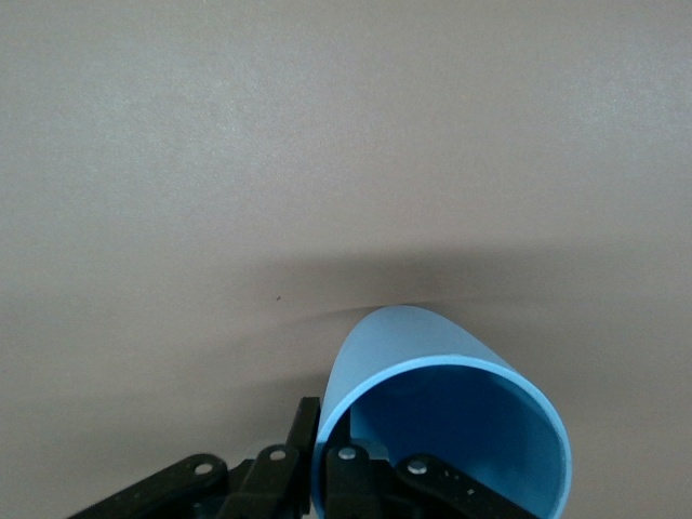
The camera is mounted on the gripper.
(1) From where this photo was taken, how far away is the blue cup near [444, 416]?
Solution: About 20.6 centimetres
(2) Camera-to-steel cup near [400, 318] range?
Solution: No steel cup in this image
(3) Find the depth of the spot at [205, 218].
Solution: About 20.1 centimetres
